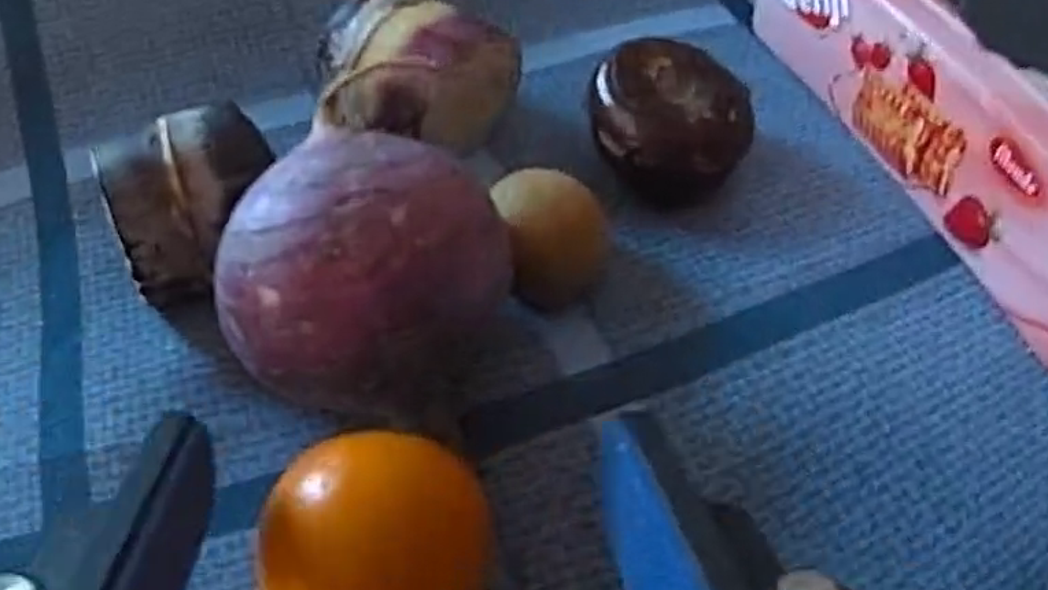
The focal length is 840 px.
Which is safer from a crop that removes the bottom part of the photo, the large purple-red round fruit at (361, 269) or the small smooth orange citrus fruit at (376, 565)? The large purple-red round fruit
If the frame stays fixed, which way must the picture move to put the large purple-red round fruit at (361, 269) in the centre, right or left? Right
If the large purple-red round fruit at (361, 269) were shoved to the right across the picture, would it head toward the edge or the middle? The middle
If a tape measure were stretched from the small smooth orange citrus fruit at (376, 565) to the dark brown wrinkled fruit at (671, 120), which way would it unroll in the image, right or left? Right
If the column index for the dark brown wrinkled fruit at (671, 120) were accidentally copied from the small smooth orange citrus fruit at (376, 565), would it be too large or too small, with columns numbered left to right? Too small
